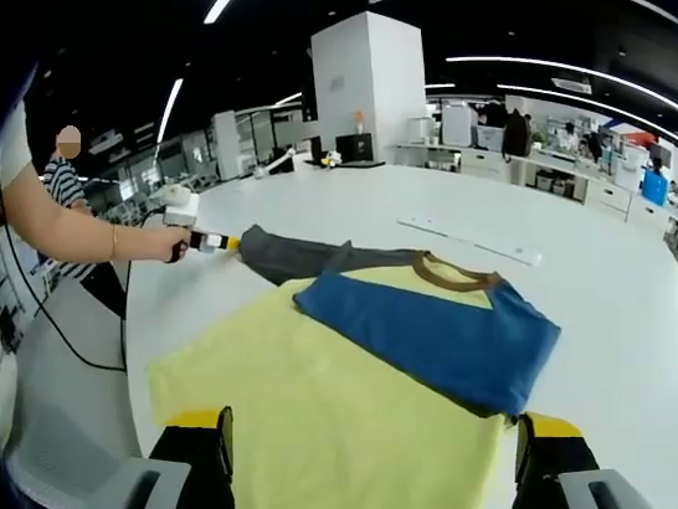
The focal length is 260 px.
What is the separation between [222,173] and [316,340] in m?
6.115

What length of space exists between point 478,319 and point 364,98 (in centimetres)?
300.6

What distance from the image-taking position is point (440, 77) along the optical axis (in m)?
5.020

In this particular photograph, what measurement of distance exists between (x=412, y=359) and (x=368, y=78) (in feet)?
10.057

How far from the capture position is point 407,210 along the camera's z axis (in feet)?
2.008

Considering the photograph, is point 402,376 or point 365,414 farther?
point 402,376

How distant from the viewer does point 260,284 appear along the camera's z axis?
0.401 m

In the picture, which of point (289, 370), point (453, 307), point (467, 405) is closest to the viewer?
point (467, 405)

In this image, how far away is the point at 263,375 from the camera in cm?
24.0

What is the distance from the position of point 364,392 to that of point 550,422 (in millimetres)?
169

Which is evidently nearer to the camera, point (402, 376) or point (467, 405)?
point (467, 405)

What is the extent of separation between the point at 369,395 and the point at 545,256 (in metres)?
0.394

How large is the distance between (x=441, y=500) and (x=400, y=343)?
160mm

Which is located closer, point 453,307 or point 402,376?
point 402,376

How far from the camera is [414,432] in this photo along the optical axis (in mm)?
164

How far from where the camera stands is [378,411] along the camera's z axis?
188 millimetres

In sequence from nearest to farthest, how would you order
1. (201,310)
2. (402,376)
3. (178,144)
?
1. (402,376)
2. (201,310)
3. (178,144)

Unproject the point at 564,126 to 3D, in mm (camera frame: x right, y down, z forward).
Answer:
(4827, -3202, 3766)

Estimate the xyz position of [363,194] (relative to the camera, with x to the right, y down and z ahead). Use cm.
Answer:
(7.1, -18.6, 79.1)

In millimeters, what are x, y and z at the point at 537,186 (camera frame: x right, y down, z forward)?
(3406, -1349, 3587)

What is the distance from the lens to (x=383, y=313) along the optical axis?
0.293m

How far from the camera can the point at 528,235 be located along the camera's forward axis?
437 mm

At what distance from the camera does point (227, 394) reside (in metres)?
0.223
